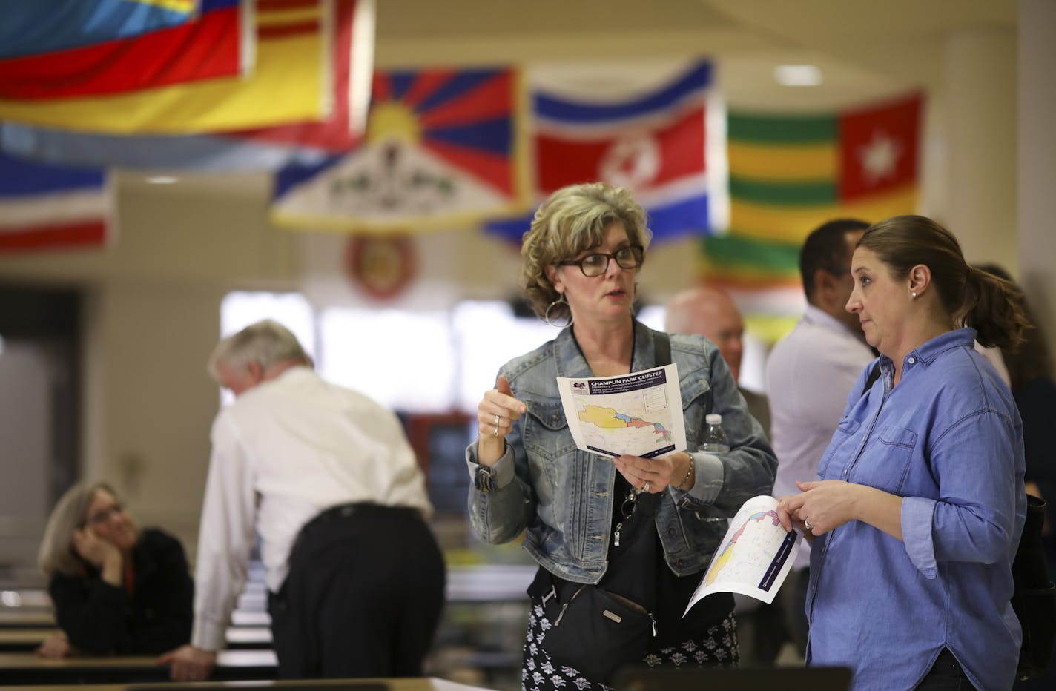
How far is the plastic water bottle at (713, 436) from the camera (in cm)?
534.4
